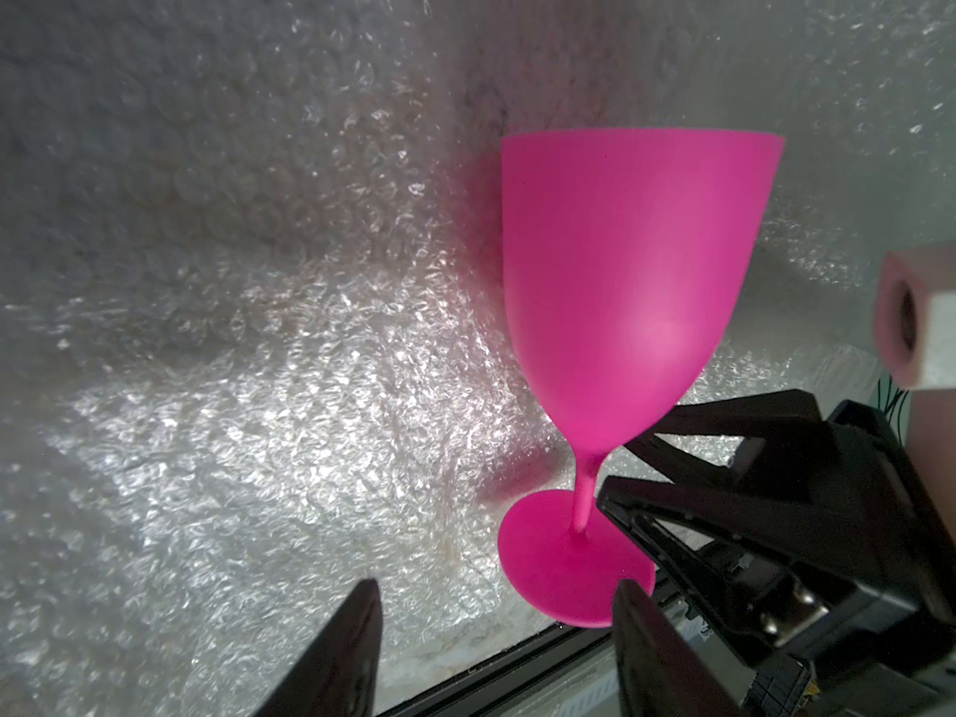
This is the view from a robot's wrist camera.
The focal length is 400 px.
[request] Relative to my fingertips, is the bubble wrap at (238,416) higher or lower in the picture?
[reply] higher
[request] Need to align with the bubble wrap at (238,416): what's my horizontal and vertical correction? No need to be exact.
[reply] left 85 mm; up 13 mm
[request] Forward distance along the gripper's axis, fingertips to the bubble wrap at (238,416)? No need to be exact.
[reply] roughly 49 mm
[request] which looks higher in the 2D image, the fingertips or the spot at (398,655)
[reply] the fingertips
